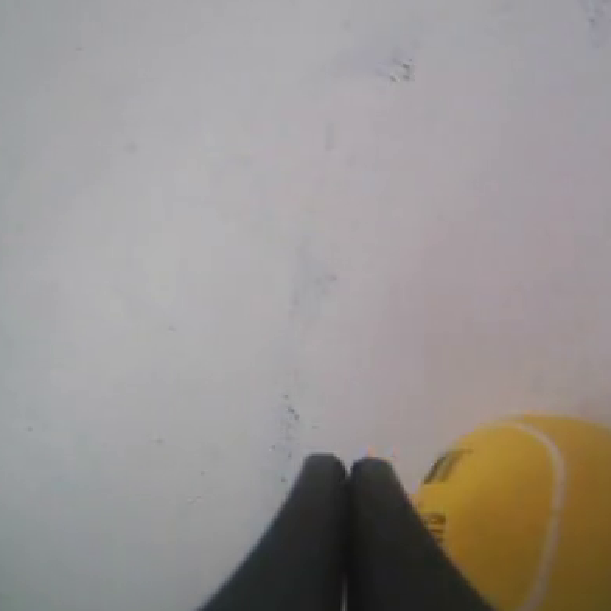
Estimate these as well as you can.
sideways offset the yellow tennis ball vs gripper
right: 3.8 cm
What's the vertical misalignment between the gripper heading and the yellow tennis ball, seen in the wrist cam?
down: 1.0 cm
Along the gripper's forward direction, how far do the fingertips have left to the yellow tennis ball?
1.4 cm
